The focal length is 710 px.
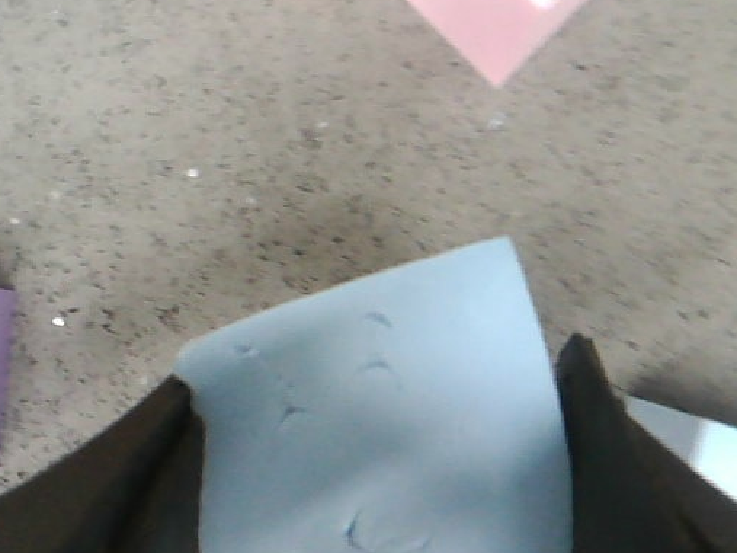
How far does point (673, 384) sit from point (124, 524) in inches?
8.19

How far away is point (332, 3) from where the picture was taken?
0.820ft

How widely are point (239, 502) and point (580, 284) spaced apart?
0.170 meters

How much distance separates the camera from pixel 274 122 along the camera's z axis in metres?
0.248

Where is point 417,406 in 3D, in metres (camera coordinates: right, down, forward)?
(0.007, 0.019, 0.105)

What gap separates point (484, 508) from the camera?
0.105 meters

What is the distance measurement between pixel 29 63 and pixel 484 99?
0.156 meters

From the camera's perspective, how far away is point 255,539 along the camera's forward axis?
10.5 cm

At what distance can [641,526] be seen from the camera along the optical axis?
85 millimetres

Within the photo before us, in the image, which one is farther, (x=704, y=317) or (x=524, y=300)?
(x=704, y=317)

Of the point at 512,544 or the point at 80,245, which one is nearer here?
the point at 512,544

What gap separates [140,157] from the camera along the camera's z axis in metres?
0.248

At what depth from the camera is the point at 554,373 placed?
0.108 m

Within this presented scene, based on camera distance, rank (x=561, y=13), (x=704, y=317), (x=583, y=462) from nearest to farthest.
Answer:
1. (x=583, y=462)
2. (x=561, y=13)
3. (x=704, y=317)

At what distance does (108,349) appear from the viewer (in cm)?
24.4

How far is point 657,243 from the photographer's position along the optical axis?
0.245 m

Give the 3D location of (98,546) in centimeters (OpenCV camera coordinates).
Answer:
(-2.8, 2.8, 7.6)

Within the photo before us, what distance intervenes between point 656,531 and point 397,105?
19.0cm

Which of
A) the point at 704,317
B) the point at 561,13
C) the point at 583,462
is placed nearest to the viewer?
the point at 583,462

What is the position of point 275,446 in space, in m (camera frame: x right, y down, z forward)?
(-0.013, 0.025, 0.105)

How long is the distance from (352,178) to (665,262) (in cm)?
11.3

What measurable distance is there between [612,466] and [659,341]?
16.5 centimetres

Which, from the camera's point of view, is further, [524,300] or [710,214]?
[710,214]
